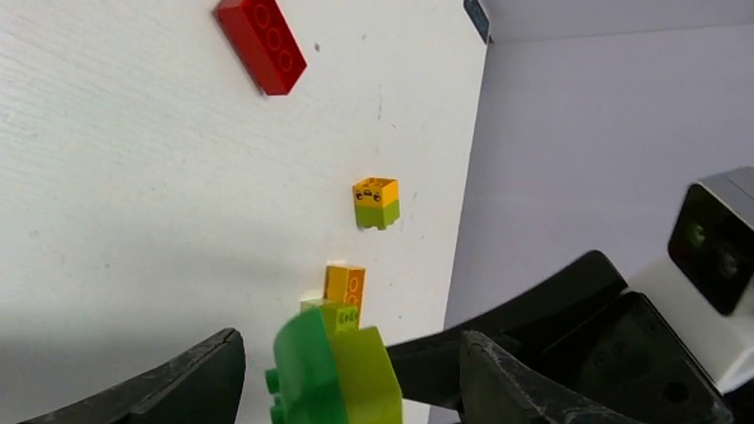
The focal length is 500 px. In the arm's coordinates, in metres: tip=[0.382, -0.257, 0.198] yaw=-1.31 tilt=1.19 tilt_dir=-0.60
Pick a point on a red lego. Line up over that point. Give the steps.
Red lego: pixel (251, 19)
Where the gripper would land: (17, 279)
Error right in the picture ~ 0.137 m
Error up in the picture ~ 0.138 m
Picture right, in the arm's axes = (cos(yaw), sin(yaw)) = (cos(-1.31), sin(-1.31)) = (0.258, -0.966)
Picture up, in the arm's axes = (-sin(yaw), cos(yaw)) = (0.966, 0.258)
Move = error right * picture right + error up * picture up = 0.137 * (0.258, -0.966) + 0.138 * (0.966, 0.258) = (0.169, -0.097) m
Target = tip + move = (0.382, -0.257) + (0.169, -0.097) = (0.551, -0.354) m
Distance to move = sqrt(0.169**2 + (-0.097)**2) = 0.195 m
Already lined up (within 0.02 m)? 0.195 >= 0.02, so no
